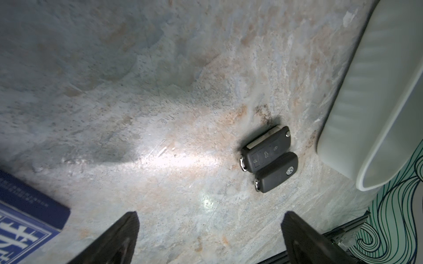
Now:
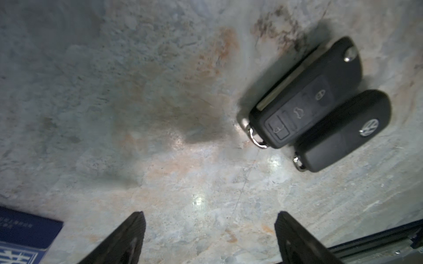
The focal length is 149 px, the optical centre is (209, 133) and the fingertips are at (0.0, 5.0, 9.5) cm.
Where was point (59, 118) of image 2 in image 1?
[137, 120]
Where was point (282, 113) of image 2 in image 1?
[259, 152]
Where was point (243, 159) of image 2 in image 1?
[228, 177]
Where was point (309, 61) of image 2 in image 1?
[273, 131]
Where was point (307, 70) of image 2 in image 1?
[273, 135]
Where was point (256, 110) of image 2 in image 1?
[247, 148]
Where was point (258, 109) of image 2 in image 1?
[247, 147]
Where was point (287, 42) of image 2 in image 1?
[264, 119]
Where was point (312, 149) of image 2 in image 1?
[266, 177]
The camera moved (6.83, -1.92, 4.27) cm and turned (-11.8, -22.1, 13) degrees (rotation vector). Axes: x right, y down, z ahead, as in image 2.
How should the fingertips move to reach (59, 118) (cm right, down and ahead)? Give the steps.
In image 1: (137, 120)
Lens distortion: small
Without the rotation = (137, 120) rotated by (11.8, 22.1, -13) degrees = (194, 100)
Parallax in x = 194 - 59 = 135 px
Pixels from centre = 194 - 209 = -15 px
Depth = (focal length · move right - pixels from centre · move ahead) / parallax = (149 · 6.83 - (-15) · 4.27) / 135 = (1017.67 - (-64.05)) / 135 = 1081.72 / 135 = 8.0 cm
Right of the camera = (x - centre x) · depth / focal length = (59 - 209) · 8.0 / 149 = -8.1 cm
Down from the camera = (y - centre y) · depth / focal length = (118 - 133) · 8.0 / 149 = -0.8 cm
From the fingertips = (right, down, depth) - fingertips = (-8.1, -0.8, 8.0) - (0.0, 5.0, 9.5) = (-8.1, -5.8, -1.5) cm
If I closed now, would that point be between the fingertips? no
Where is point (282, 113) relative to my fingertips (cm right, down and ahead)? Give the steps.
In image 1: (259, 152)
Lens distortion: small
Without the rotation = (259, 152) rotated by (11.8, 22.1, -13) degrees = (337, 99)
Parallax in x = 337 - 282 = 55 px
Pixels from centre = 337 - 209 = 128 px
Depth = (focal length · move right - pixels from centre · move ahead) / parallax = (149 · 6.83 - 128 · 4.27) / 55 = (1017.67 - 546.56) / 55 = 471.11 / 55 = 8.6 cm
Right of the camera = (x - centre x) · depth / focal length = (282 - 209) · 8.6 / 149 = 4.2 cm
Down from the camera = (y - centre y) · depth / focal length = (113 - 133) · 8.6 / 149 = -1.2 cm
From the fingertips = (right, down, depth) - fingertips = (4.2, -1.2, 8.6) - (0.0, 5.0, 9.5) = (4.2, -6.2, -0.9) cm
If I closed now, would that point be between the fingertips? no
